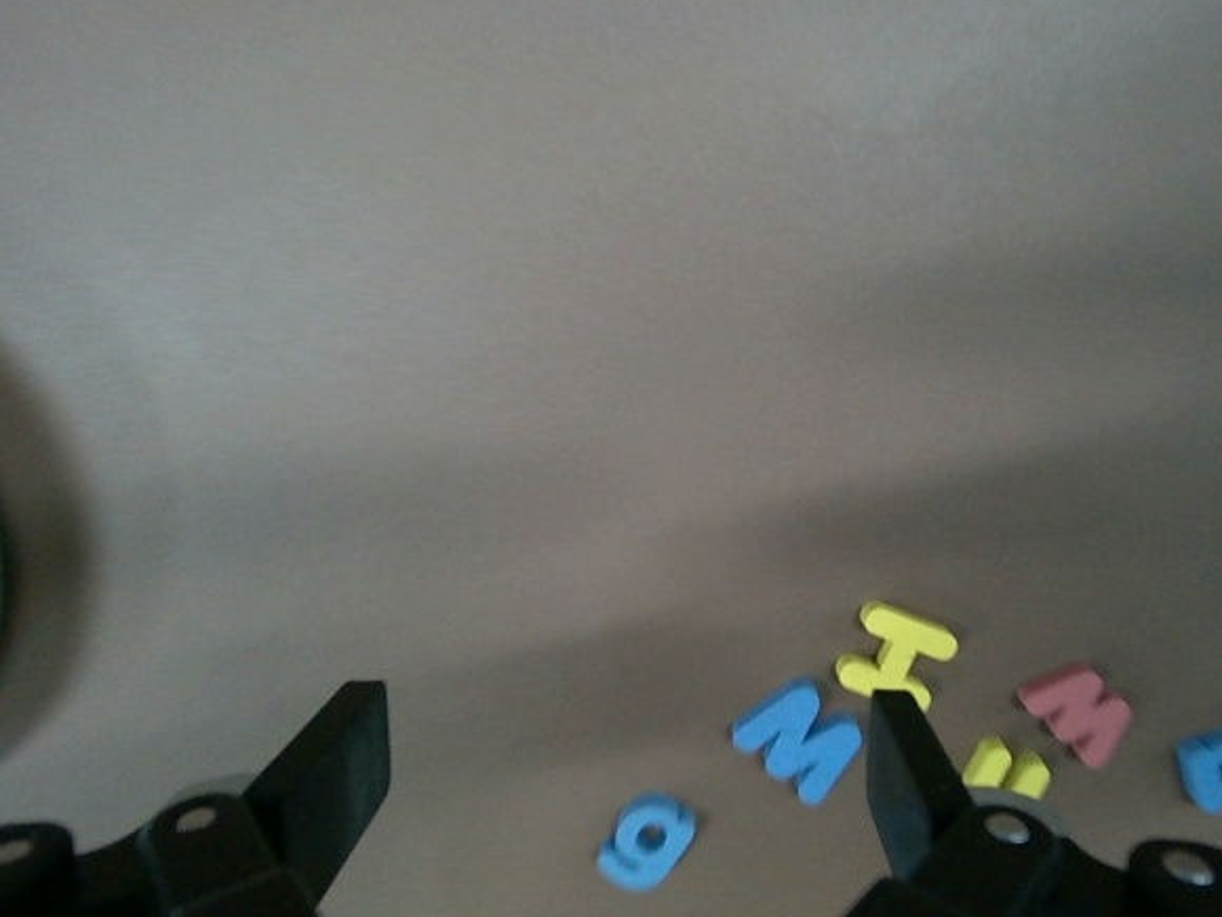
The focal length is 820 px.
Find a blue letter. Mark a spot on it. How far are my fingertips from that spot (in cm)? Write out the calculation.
Where the fingertips would meet: pixel (629, 728), depth ≈ 16.4 cm
Blue letter: pixel (807, 749), depth ≈ 27.5 cm
Forward = object depth − fingertip depth = 27.5 − 16.4 = 11.1 cm
Right of the fingertips ≈ 5.3 cm
Down from the fingertips ≈ 4.9 cm
Straight-line distance = √(forward² + right² + down²) = √(11.1² + 5.3² + 4.9²) = 13.2 cm
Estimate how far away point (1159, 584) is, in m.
0.271
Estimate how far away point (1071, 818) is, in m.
0.285
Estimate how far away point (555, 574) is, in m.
0.271
